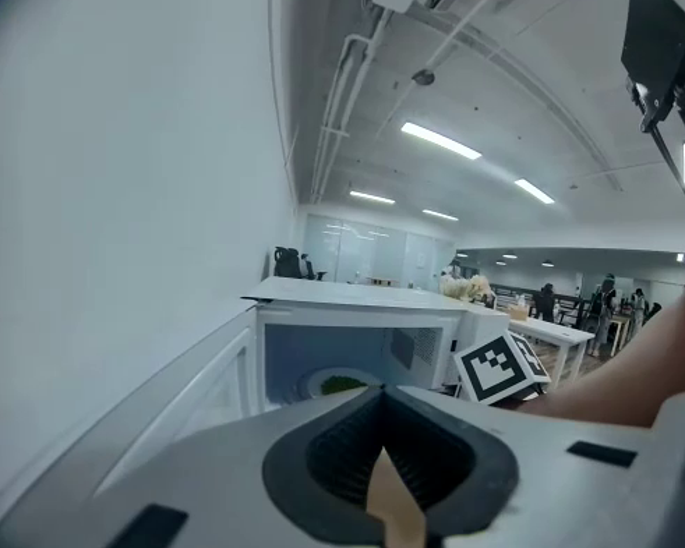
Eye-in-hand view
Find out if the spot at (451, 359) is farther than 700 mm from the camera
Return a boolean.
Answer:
False
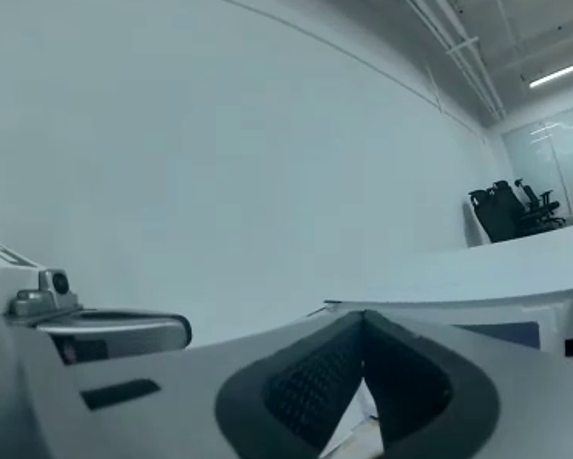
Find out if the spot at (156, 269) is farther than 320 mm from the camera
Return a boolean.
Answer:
True
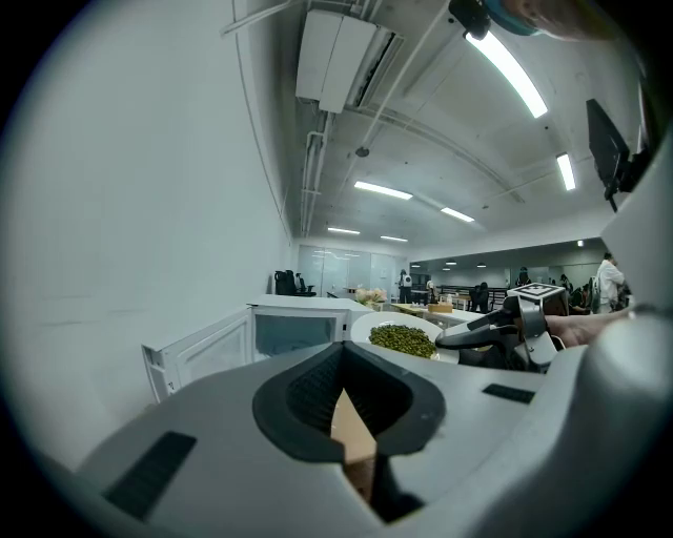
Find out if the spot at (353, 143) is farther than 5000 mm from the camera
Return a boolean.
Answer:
False
